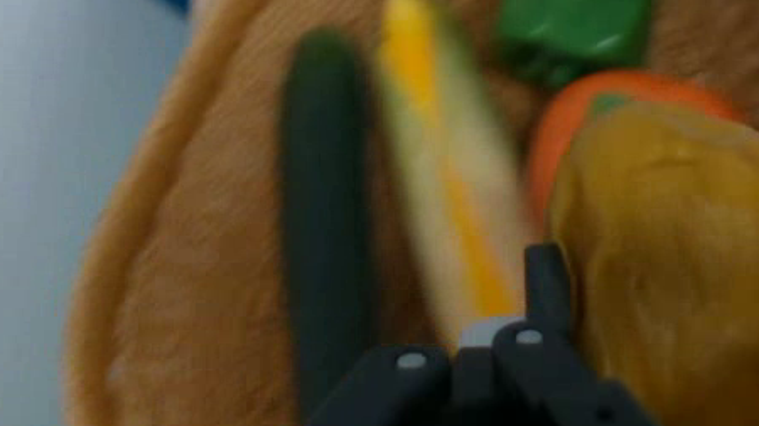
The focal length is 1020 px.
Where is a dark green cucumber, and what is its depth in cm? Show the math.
Position in the image: (322, 118)
Edge pixels: (281, 225), (367, 221)
Apparent size = √((367 − 281)² + (225 − 221)²) = 86 px
True size ≈ 3.6 cm
Depth = focal length × true size / apparent size = 1020 × 3.6 / 86 = 42.7 cm
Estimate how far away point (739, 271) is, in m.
0.172
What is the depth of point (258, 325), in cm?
46.8
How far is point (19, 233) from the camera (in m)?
0.566
